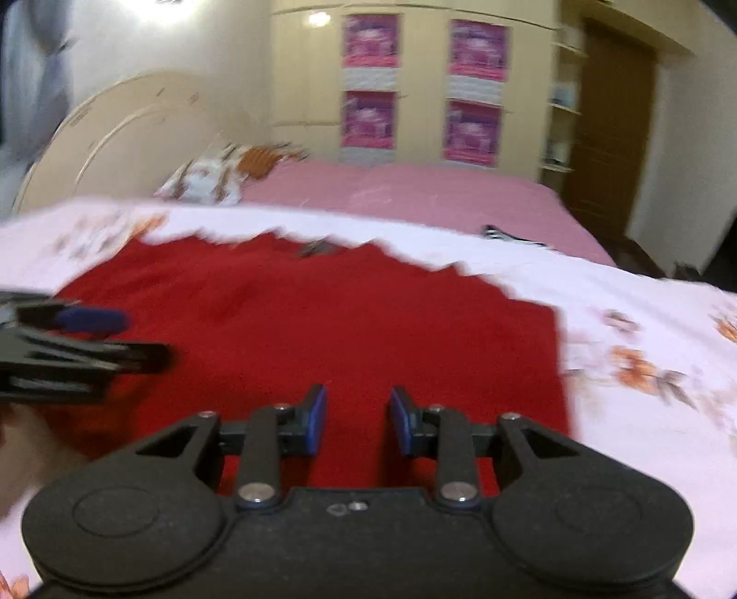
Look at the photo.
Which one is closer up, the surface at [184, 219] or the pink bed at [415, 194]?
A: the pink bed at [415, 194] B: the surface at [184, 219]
B
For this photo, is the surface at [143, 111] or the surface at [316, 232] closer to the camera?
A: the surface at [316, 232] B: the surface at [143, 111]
A
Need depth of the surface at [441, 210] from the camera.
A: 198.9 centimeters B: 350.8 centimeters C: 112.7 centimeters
C
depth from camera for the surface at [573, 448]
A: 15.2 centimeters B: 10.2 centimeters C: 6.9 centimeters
C
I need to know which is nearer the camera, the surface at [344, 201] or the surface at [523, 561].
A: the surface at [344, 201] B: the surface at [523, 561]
B
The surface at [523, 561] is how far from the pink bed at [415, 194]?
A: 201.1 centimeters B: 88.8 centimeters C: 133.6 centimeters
C
